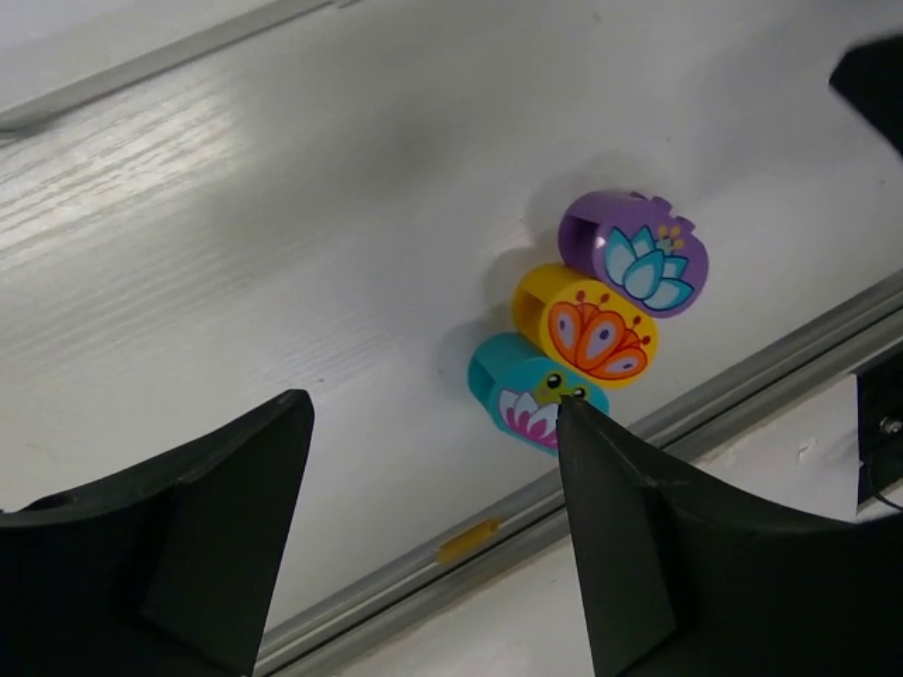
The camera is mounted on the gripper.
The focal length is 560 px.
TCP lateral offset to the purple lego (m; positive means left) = -0.075
